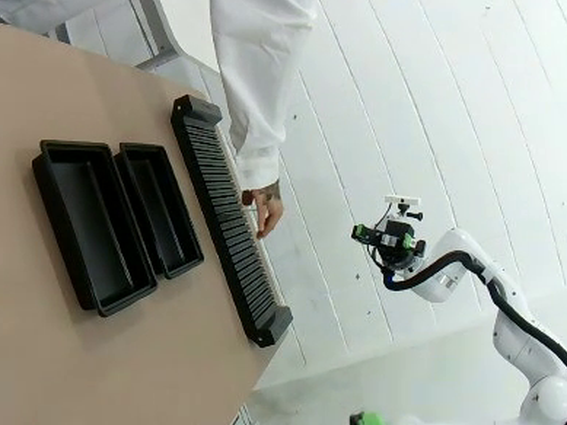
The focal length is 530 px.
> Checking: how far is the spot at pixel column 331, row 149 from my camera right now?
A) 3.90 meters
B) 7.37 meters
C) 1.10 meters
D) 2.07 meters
D
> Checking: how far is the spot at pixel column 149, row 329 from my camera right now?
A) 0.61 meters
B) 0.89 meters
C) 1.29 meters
A
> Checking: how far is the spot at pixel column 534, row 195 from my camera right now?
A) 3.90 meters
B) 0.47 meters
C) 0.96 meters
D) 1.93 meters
D
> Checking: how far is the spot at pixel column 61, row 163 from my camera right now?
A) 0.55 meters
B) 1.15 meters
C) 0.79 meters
A
